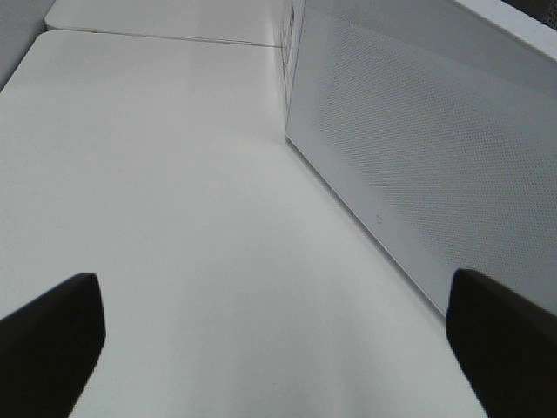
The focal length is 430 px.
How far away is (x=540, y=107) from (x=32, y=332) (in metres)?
0.27

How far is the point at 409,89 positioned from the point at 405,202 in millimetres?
100

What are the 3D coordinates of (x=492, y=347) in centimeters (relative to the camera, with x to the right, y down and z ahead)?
(5.0, 3.7, 10.1)

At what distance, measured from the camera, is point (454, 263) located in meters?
0.35

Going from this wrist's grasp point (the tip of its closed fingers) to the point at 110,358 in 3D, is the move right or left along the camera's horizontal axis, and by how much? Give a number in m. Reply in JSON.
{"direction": "left", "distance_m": 0.128}

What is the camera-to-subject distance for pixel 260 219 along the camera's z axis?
0.45 meters

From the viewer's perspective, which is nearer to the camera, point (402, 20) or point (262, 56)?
point (402, 20)

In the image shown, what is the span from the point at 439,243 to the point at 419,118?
105 millimetres

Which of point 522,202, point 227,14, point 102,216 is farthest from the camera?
point 227,14

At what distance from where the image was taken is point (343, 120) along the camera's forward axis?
42.0 cm

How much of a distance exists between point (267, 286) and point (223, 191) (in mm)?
126

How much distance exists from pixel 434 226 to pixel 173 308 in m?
0.23

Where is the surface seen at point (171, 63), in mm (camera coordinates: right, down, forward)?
(-155, -186, 632)

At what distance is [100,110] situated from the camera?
0.54 metres

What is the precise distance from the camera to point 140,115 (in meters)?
0.55

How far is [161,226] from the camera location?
0.43 meters

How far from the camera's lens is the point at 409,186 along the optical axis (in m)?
0.37

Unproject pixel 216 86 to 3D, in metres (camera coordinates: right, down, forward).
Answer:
(-0.085, -0.145, 0.603)

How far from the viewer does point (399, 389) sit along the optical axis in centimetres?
34.2

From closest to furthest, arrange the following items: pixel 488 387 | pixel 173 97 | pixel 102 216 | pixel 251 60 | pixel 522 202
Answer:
pixel 488 387
pixel 522 202
pixel 102 216
pixel 173 97
pixel 251 60

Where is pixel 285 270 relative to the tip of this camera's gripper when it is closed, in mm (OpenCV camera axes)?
(8, 44, 287)

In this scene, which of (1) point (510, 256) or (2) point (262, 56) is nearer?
(1) point (510, 256)

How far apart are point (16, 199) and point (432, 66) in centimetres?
40.4

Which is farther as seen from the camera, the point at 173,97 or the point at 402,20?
the point at 173,97

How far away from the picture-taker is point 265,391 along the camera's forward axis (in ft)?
1.08

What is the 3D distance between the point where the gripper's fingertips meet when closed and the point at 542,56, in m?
0.21

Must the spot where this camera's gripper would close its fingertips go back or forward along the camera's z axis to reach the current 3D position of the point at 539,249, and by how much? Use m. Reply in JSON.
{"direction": "forward", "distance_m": 0.156}
